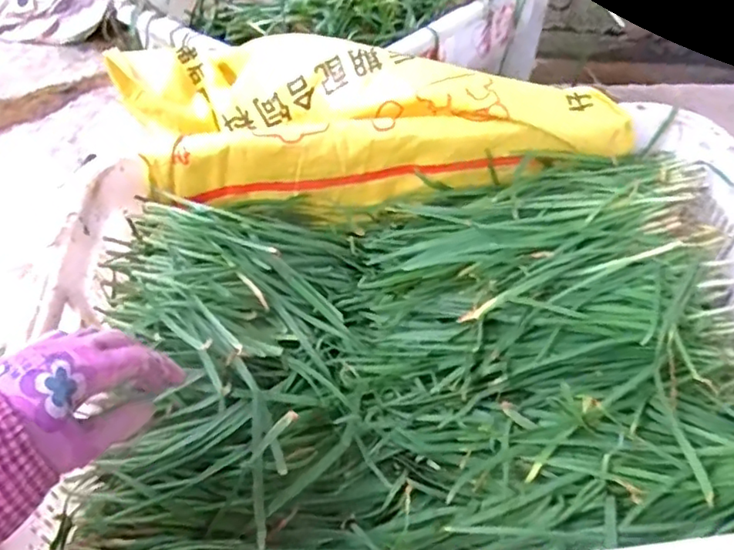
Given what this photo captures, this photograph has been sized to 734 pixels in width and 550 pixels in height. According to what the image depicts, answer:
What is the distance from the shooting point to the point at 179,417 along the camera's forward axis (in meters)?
0.495

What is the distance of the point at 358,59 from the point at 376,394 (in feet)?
1.180

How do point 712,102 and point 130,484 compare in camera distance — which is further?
point 712,102

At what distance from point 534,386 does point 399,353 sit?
0.129 m

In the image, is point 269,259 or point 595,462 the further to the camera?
point 269,259

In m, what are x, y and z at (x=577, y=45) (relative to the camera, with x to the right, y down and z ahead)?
(0.570, -0.622, 1.622)

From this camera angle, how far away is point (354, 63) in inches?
25.72

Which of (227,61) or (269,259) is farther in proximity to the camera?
(227,61)

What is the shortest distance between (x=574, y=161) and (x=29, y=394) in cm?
55.8

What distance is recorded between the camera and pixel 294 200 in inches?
27.02

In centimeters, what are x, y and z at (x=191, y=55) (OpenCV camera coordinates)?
(-21.7, -27.3, 74.4)

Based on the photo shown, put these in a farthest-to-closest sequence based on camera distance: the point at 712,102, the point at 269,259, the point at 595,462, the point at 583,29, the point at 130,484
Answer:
the point at 583,29
the point at 712,102
the point at 269,259
the point at 595,462
the point at 130,484

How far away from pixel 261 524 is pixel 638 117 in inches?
22.21

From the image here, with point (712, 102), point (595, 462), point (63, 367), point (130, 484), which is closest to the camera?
point (63, 367)

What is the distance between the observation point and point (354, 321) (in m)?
0.612

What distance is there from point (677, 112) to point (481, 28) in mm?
380

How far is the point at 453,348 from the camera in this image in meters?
0.573

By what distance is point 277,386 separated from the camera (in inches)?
20.93

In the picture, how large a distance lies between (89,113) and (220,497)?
122.2cm

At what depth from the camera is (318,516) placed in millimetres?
493

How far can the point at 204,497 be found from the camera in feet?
1.491

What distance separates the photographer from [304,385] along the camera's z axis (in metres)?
0.543

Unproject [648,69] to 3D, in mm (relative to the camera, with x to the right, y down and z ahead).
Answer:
(774, -564, 1647)
